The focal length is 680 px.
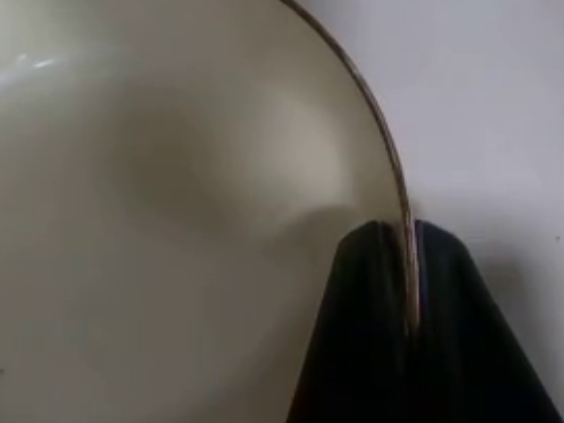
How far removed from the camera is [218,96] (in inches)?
6.97

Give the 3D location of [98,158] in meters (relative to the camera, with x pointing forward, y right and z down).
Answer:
(0.189, -0.048, -0.014)

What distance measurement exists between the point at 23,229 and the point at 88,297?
0.086ft

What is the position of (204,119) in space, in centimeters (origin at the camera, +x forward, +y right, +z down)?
(18.0, -1.9, -2.3)

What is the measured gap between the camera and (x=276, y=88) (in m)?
0.167

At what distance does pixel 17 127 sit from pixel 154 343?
70 mm

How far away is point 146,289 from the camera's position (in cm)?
17.9

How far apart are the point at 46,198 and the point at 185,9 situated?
63 millimetres

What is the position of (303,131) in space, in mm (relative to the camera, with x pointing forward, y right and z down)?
(165, 6, -19)

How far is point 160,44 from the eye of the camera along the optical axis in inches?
7.02

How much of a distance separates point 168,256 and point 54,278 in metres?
0.030

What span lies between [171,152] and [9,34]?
5.0cm

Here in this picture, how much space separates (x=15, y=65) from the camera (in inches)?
7.44

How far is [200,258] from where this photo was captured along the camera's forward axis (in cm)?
17.8

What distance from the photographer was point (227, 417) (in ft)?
0.525

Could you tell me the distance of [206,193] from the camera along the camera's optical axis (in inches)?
7.09

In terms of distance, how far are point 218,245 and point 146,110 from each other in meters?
0.041

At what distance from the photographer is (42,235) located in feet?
0.613
